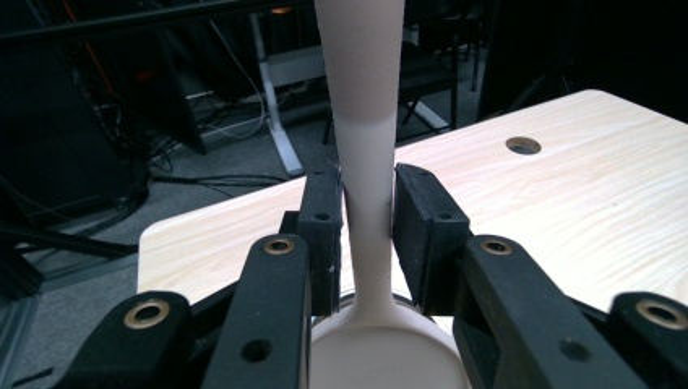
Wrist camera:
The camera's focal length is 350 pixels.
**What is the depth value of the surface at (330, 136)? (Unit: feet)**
5.8 ft.

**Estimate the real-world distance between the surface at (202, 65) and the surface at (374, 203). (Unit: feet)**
6.8 ft.

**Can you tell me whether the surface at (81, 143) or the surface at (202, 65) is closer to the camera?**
The surface at (81, 143).

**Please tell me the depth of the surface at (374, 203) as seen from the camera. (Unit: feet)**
0.3 ft.

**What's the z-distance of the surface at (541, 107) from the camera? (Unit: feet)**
2.0 ft.

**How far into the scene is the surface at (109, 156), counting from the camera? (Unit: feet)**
4.4 ft.

